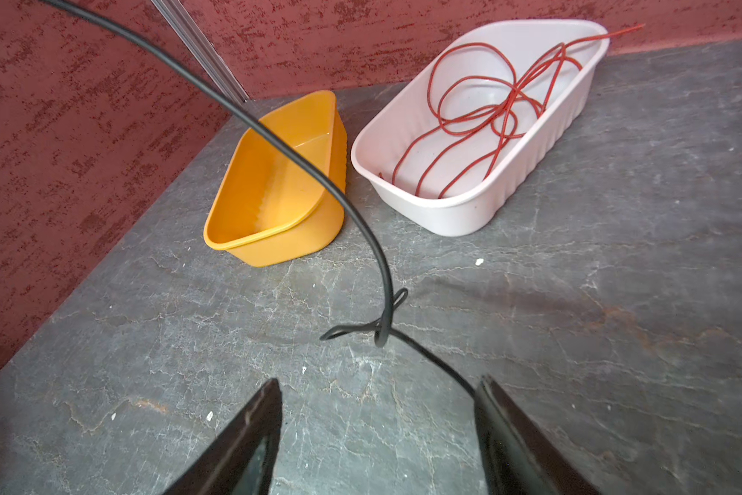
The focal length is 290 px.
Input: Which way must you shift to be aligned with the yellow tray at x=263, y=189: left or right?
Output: left
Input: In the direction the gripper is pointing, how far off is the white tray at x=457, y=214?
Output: about 6.0 in
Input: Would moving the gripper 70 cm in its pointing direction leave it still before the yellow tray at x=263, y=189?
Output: no
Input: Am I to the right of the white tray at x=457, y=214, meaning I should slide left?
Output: no
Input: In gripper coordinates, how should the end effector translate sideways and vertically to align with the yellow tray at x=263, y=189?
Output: left by 6.4 in and down by 2.3 in
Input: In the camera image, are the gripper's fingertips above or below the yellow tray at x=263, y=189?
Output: below
